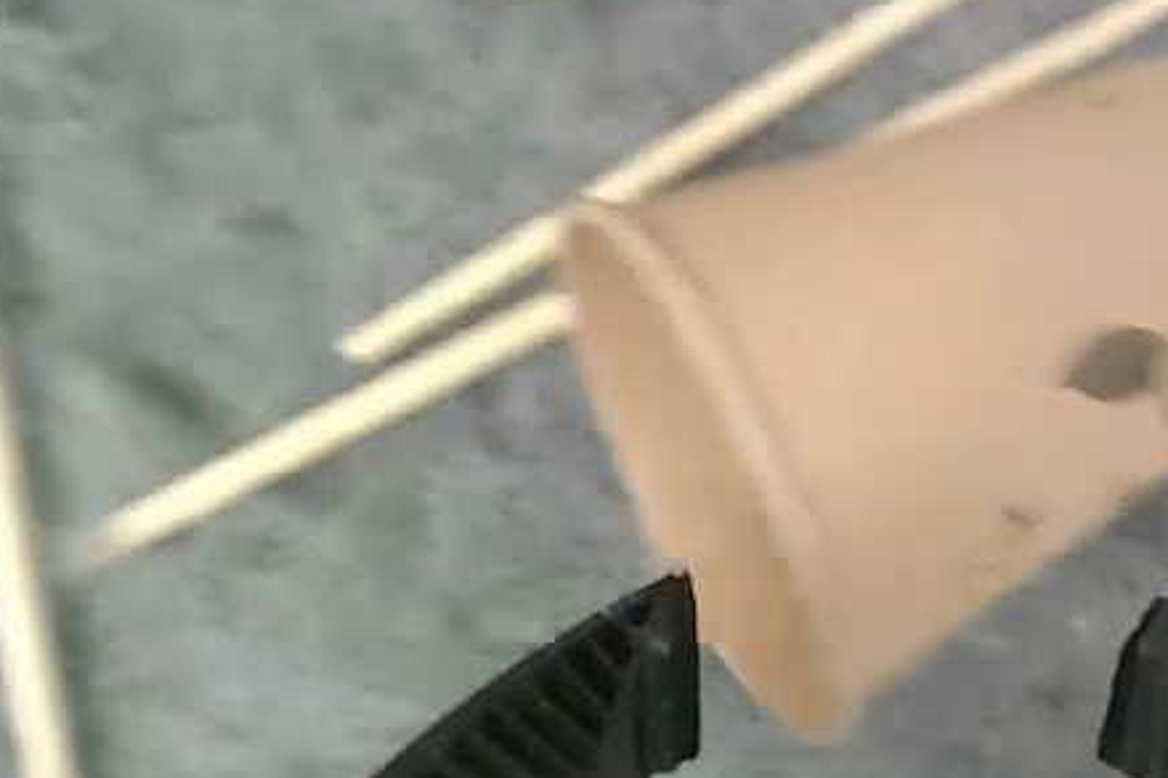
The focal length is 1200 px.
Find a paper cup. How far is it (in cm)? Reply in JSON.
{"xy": [954, 351], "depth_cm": 13.0}
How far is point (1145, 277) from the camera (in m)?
0.142
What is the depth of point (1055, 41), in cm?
20.2
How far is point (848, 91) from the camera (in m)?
0.195
